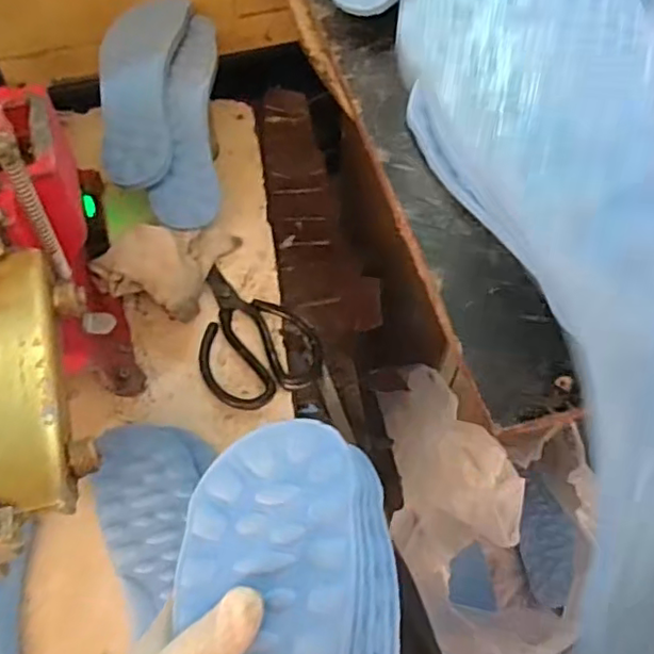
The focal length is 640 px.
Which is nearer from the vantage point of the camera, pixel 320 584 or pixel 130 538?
pixel 320 584

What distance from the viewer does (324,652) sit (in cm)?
26.2

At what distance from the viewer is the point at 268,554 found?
282mm

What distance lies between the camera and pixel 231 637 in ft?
0.831

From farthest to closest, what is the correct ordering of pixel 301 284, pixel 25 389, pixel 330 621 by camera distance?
pixel 301 284 → pixel 25 389 → pixel 330 621

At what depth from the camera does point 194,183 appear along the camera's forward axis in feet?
1.915

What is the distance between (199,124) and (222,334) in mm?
190

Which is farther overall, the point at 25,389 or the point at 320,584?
the point at 25,389

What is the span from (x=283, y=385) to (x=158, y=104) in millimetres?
270

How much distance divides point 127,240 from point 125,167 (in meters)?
0.060

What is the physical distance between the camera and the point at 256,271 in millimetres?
614

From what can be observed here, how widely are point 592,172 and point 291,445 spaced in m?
0.184

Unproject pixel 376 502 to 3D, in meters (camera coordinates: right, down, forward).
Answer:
(0.026, 0.091, 0.325)

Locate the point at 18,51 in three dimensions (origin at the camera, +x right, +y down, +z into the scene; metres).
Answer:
(-0.309, -0.273, 0.658)

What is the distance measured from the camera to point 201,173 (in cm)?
58.5

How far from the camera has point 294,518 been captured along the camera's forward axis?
28.8 cm

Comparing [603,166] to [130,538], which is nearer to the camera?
[603,166]

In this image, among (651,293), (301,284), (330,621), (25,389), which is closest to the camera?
(651,293)

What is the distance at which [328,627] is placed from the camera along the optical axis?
26.5cm

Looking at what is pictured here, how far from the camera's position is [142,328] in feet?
1.891

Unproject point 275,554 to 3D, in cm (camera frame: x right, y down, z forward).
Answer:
(-2.3, 10.2, 28.1)

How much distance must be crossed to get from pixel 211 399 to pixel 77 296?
19.8cm

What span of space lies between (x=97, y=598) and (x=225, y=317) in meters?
0.249
